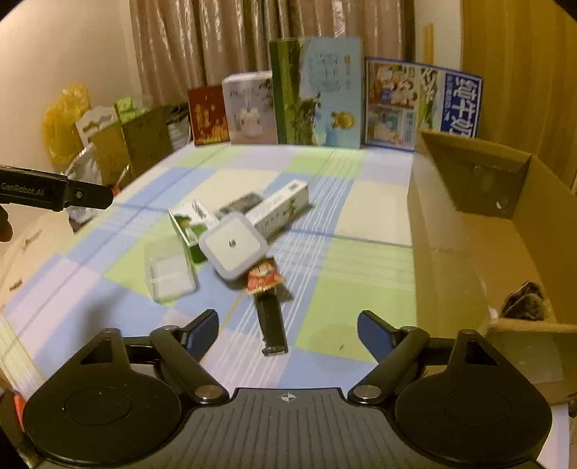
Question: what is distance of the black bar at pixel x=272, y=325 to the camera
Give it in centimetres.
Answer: 25.1

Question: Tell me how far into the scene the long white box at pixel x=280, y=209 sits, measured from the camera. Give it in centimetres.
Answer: 36.7

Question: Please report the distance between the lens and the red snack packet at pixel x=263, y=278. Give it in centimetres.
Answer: 28.1

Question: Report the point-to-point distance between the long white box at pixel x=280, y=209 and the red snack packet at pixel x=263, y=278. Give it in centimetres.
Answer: 12.2

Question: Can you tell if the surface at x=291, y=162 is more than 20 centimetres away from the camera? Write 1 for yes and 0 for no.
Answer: 1

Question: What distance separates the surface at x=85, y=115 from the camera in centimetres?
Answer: 106.4

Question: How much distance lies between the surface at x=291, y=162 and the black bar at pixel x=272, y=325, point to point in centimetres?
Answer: 40.6

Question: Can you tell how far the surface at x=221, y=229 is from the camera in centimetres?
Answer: 30.5

